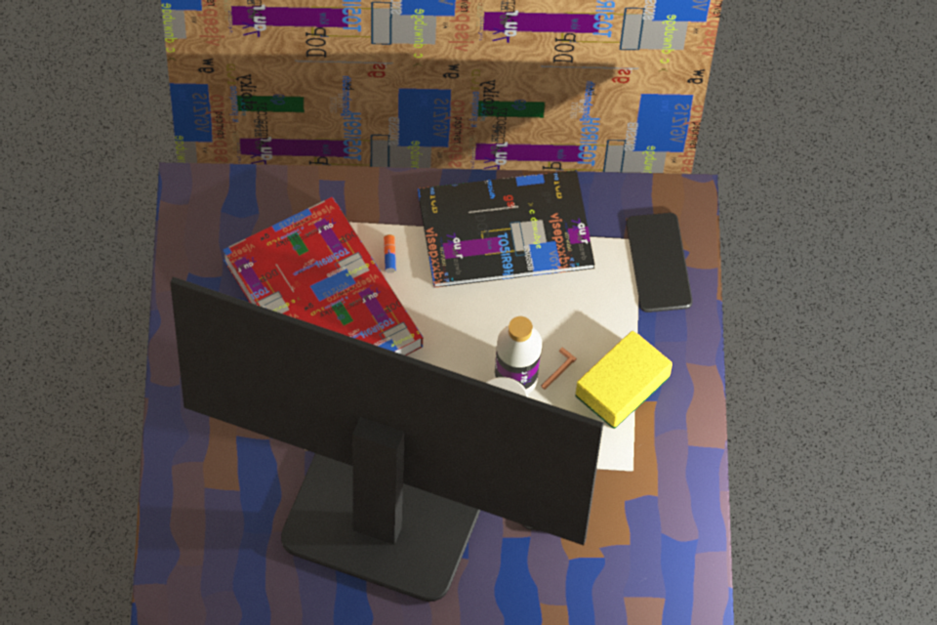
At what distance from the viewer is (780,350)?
485.6 cm

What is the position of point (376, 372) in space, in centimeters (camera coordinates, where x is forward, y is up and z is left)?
(355.6, -6.8, 10.4)

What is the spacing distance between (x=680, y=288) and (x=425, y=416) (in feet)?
1.924

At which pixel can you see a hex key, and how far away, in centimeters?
[560,369], 401.1 centimeters

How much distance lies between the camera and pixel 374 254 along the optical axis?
161.03 inches

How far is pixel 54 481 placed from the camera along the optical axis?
4.712 meters

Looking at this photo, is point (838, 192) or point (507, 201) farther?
point (838, 192)

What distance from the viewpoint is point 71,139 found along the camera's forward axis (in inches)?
196.69

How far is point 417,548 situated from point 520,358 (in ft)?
0.878

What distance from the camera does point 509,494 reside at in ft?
12.161

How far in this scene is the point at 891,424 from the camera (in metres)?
4.801

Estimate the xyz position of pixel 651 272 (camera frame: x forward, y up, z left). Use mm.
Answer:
(4083, 51, -237)

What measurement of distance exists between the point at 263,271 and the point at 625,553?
0.593m

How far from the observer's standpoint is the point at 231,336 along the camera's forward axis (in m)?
3.609

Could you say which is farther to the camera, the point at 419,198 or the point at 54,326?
the point at 54,326

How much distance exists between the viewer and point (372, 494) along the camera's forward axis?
3.780m

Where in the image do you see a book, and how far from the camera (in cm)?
(322, 278), 403.9 cm

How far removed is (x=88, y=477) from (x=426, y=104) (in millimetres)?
780

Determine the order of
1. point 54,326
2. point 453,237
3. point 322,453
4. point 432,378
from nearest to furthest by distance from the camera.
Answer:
point 432,378, point 322,453, point 453,237, point 54,326
